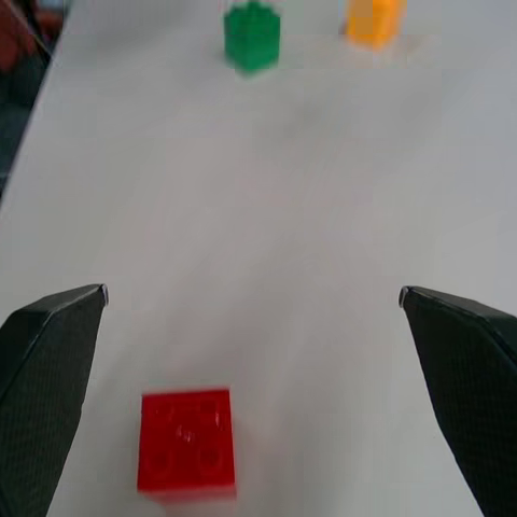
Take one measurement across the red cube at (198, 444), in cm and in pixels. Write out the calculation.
Physical span ≈ 3.0 cm
Endpoints: (139, 448), (233, 442)
Span in pixels = √((233 - 139)² + (448 - 442)²) = 94 px
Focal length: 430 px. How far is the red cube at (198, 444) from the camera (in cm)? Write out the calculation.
Distance = focal length · physical span / span in pixels = 430 · 3.0 / 94 = 13.7 cm
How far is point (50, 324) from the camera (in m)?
0.072
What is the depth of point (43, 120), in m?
0.308
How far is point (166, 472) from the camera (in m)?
0.127
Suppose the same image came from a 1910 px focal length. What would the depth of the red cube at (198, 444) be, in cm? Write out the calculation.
Distance = focal length · physical span / span in pixels = 1910 · 3.0 / 94 = 61.0 cm
